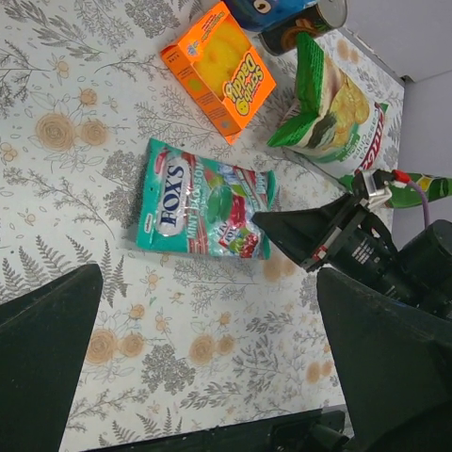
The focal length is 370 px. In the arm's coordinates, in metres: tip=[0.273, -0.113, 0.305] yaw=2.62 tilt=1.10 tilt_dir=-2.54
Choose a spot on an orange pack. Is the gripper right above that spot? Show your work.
Orange pack: pixel (215, 61)
Going straight down, the gripper lands at: (27, 258)
Error right in the picture ≈ 0.200 m
Error up in the picture ≈ 0.248 m
Picture right, in the arm's axes = (cos(yaw), sin(yaw)) = (cos(2.62), sin(2.62)) = (-0.867, 0.498)
Picture up, in the arm's axes = (-sin(yaw), cos(yaw)) = (-0.498, -0.867)
Move = error right × picture right + error up × picture up = 0.200 × (-0.867, 0.498) + 0.248 × (-0.498, -0.867) = (-0.297, -0.115) m
Goal = tip + move = (0.273, -0.113) + (-0.297, -0.115) = (-0.024, -0.228) m
Length of the move = √((-0.297)² + (-0.115)²) = 0.318 m
Lined up (within 0.02 m)? 0.318 ≥ 0.02, so no
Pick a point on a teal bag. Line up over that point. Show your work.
Teal bag: pixel (201, 201)
Going straight down, the gripper lands at: (27, 258)
Error right in the picture ≈ 0.189 m
Error up in the picture ≈ 0.068 m
Picture right, in the arm's axes = (cos(yaw), sin(yaw)) = (cos(2.62), sin(2.62)) = (-0.867, 0.498)
Picture up, in the arm's axes = (-sin(yaw), cos(yaw)) = (-0.498, -0.867)
Move = error right × picture right + error up × picture up = 0.189 × (-0.867, 0.498) + 0.068 × (-0.498, -0.867) = (-0.198, 0.035) m
Goal = tip + move = (0.273, -0.113) + (-0.198, 0.035) = (0.075, -0.078) m
Length of the move = √((-0.198)² + 0.035²) = 0.201 m
Lined up before the move (within 0.02 m)? 0.201 ≥ 0.02, so no
